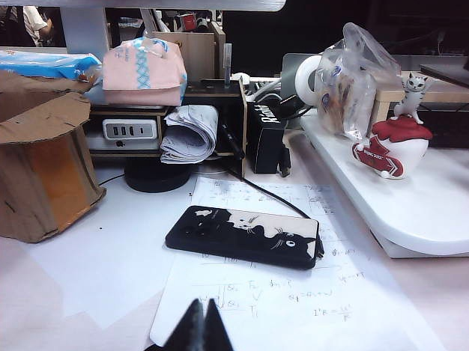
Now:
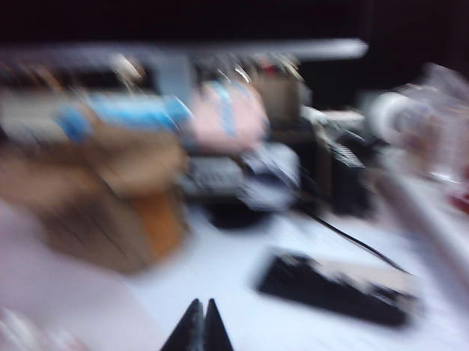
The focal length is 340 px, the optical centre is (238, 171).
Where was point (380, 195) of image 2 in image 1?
[296, 154]
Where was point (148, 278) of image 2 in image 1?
[55, 241]
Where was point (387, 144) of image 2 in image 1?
[303, 104]
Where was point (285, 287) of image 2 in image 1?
[200, 240]
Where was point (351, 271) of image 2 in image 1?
[263, 221]
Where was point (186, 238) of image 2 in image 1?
[98, 199]
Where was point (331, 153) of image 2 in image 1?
[249, 110]
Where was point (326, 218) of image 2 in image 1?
[245, 176]
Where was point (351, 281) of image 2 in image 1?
[263, 231]
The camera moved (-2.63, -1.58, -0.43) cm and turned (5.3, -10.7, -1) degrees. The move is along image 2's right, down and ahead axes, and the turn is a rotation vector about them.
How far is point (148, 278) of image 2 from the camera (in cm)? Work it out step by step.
Match in image 1: (55, 241)
Lens distortion: small
Corrected for the turn = (55, 241) rotated by (-5.3, 10.7, 1) degrees = (126, 265)
Shift in x = 126 - 148 = -22 px
Pixels from centre = 126 - 238 = -112 px
Depth = (focal length · move right - pixels from centre · move ahead) / shift = (340 · (-2.63) - (-112) · (-0.43)) / (-22) = (-894.2 - 48.16) / (-22) = -942.36 / (-22) = 42.8 cm
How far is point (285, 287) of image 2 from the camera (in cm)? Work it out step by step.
Match in image 1: (200, 240)
Lens distortion: small
Corrected for the turn = (200, 240) rotated by (-5.3, 10.7, 1) degrees = (262, 273)
Shift in x = 262 - 285 = -23 px
Pixels from centre = 262 - 238 = 24 px
Depth = (focal length · move right - pixels from centre · move ahead) / shift = (340 · (-2.63) - 24 · (-0.43)) / (-23) = (-894.2 - (-10.32)) / (-23) = -883.88 / (-23) = 38.4 cm
